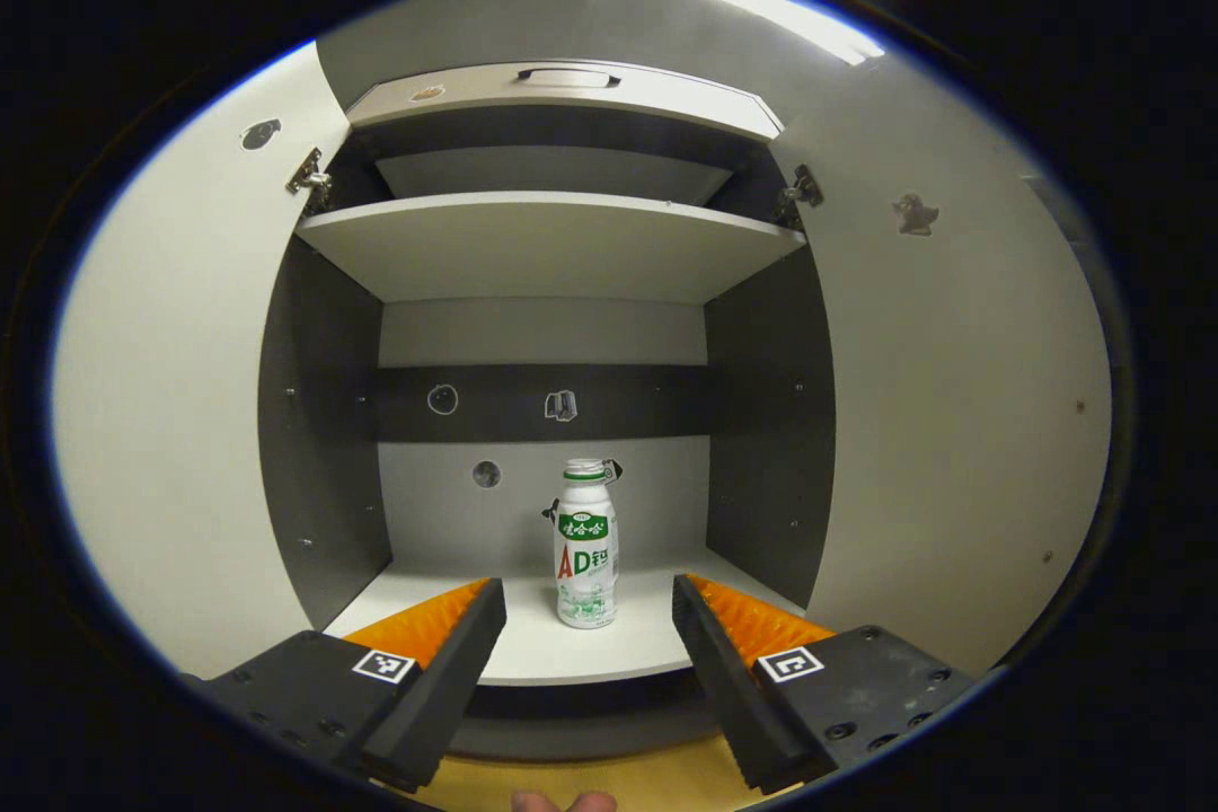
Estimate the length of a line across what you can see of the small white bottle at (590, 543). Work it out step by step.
True span: about 6.2 cm
Opposite edges: (553, 543), (618, 544)
Span in pixels = sqrt((618 - 553)^2 + (544 - 543)^2) = 65 px
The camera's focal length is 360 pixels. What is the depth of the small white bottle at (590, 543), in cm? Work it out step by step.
Depth = focal length * true span / span in pixels = 360 * 6.2 / 65 = 34.3 cm
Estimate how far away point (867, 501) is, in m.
0.227
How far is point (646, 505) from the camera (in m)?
0.527
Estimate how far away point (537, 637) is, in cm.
30.7
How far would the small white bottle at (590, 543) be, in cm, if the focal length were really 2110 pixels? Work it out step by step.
Depth = focal length * true span / span in pixels = 2110 * 6.2 / 65 = 201.3 cm
